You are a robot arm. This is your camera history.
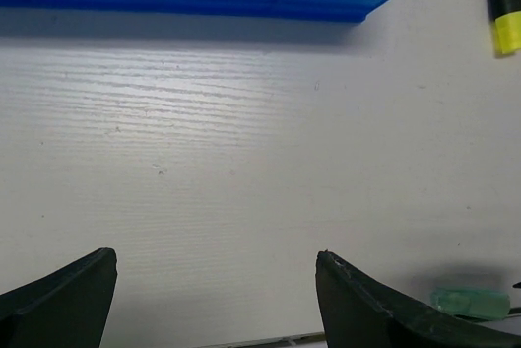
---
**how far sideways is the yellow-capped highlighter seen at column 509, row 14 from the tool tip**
Right 25.5 cm.

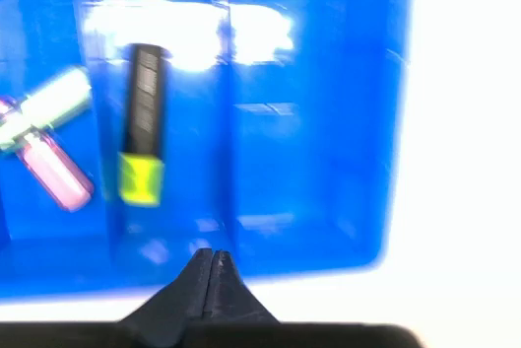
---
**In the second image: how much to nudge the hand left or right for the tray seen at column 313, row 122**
Right 6.8 cm.

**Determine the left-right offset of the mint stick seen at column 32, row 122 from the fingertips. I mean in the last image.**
Left 11.8 cm.

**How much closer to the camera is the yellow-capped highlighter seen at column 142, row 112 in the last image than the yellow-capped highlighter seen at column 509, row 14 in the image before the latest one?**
8.6 cm.

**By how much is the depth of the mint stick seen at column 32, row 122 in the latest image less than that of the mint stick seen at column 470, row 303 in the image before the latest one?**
10.7 cm.

